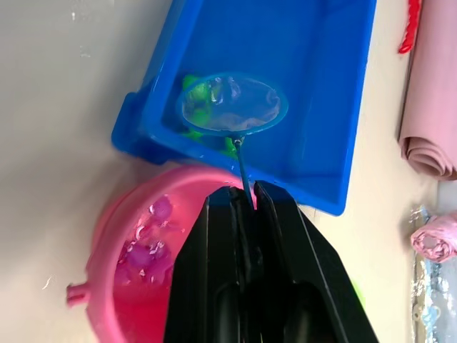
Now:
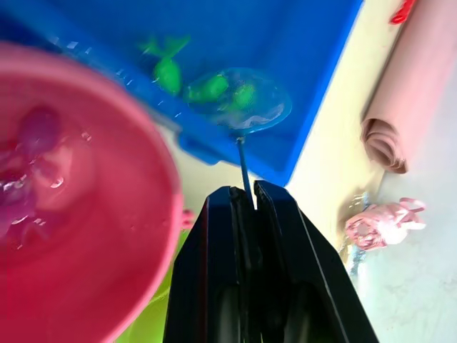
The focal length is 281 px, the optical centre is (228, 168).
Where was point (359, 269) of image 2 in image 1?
[440, 284]
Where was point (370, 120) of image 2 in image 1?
[406, 139]
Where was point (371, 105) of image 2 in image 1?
[402, 125]
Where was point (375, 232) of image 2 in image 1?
[443, 242]
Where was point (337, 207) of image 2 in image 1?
[397, 225]
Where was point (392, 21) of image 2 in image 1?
[400, 51]
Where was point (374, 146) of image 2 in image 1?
[418, 161]
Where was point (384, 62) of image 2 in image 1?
[404, 86]
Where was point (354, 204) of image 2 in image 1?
[414, 219]
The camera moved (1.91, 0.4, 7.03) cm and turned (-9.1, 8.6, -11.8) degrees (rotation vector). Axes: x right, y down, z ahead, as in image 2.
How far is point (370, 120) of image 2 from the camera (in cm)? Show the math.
Match in image 1: (406, 139)
Lens distortion: small
With the camera's turn undone = (406, 139) rotated by (9.1, -8.6, 11.8) degrees = (361, 128)
Shift in x = 361 - 370 = -9 px, too small to triangulate
Estimated depth: about 45.8 cm
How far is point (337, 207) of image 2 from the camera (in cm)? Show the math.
Match in image 1: (397, 225)
Lens distortion: small
With the camera's turn undone = (397, 225) rotated by (9.1, -8.6, 11.8) degrees = (332, 203)
Shift in x = 332 - 337 = -5 px, too small to triangulate
Estimated depth: about 47.7 cm
